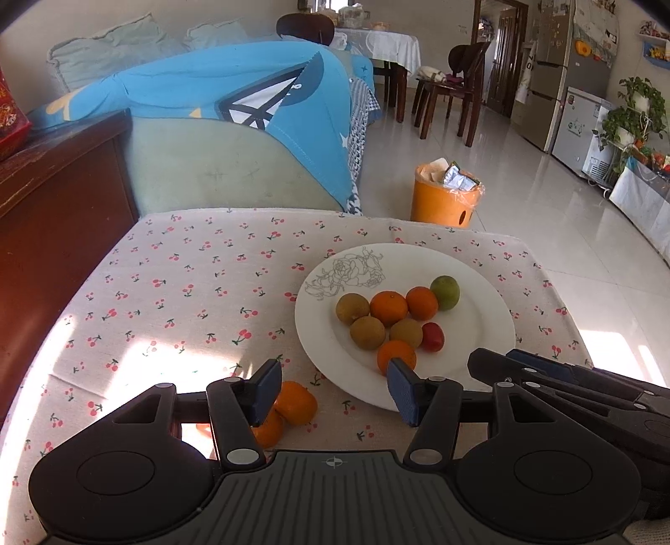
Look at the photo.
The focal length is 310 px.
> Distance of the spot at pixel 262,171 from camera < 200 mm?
nope
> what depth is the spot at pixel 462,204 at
approximately 750 mm
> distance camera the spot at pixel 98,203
approximately 312 mm
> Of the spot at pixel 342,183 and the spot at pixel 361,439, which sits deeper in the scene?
the spot at pixel 342,183
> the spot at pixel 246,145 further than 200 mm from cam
yep
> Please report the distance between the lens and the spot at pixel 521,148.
approximately 2281 mm
